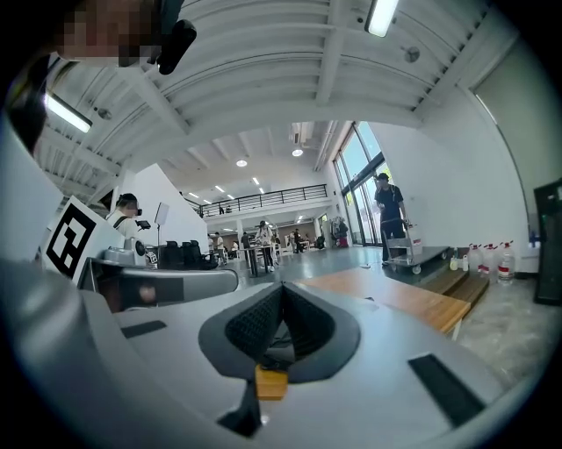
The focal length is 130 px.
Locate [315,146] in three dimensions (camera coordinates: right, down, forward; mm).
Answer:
(1542, -3620, 5960)

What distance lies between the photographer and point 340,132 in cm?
429.6

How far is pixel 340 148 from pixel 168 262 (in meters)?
7.242

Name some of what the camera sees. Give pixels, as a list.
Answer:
- small orange block (270, 383)

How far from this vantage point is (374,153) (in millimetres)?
3396

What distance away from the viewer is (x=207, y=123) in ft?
4.777

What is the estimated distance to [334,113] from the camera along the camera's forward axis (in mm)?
1480

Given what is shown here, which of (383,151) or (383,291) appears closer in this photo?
(383,291)

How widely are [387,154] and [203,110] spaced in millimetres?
3848

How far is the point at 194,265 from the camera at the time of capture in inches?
112.46

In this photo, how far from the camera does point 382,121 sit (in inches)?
60.84

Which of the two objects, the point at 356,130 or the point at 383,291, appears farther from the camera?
the point at 356,130

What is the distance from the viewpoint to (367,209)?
14.239 feet

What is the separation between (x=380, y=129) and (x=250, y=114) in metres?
3.158

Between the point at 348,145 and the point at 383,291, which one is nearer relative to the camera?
the point at 383,291

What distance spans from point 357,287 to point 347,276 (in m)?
0.236

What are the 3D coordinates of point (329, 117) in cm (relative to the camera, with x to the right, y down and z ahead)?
(63.7, -145.2, 153.3)

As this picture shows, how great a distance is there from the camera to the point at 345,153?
509.9cm
